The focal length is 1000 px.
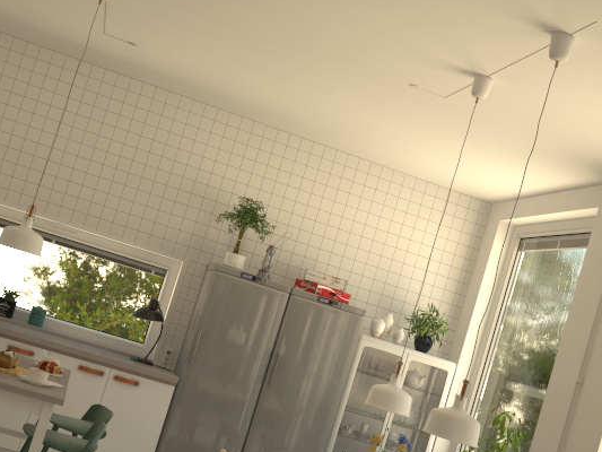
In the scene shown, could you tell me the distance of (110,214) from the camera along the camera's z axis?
7376mm

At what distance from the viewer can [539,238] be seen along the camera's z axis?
24.1ft

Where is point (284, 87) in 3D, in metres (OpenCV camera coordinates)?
(-0.11, -0.87, 6.32)

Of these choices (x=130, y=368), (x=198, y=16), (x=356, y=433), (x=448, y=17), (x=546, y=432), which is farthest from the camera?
(x=356, y=433)

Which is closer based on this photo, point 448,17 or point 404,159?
point 448,17

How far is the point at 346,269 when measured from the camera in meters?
7.72

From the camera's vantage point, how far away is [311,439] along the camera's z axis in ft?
23.2

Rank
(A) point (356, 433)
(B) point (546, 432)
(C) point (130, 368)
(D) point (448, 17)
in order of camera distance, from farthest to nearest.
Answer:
1. (A) point (356, 433)
2. (C) point (130, 368)
3. (B) point (546, 432)
4. (D) point (448, 17)

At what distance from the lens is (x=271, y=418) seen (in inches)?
276

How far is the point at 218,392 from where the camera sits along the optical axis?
6950 millimetres

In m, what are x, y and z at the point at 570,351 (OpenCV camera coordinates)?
(1.62, 0.76, 5.95)

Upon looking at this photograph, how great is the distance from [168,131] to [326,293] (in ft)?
5.53

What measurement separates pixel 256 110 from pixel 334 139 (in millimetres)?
622

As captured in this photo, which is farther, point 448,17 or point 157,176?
point 157,176

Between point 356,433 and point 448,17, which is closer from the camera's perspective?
point 448,17

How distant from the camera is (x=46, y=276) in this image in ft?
24.4

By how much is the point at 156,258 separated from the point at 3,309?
116 centimetres

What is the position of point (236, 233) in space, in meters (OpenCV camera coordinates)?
(-0.48, 0.06, 7.56)

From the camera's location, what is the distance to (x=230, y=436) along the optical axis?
22.8ft

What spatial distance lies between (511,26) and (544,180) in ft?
8.71

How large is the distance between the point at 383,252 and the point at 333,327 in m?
0.92

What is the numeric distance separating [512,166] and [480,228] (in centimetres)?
149

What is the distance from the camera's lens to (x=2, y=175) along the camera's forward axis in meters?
7.23
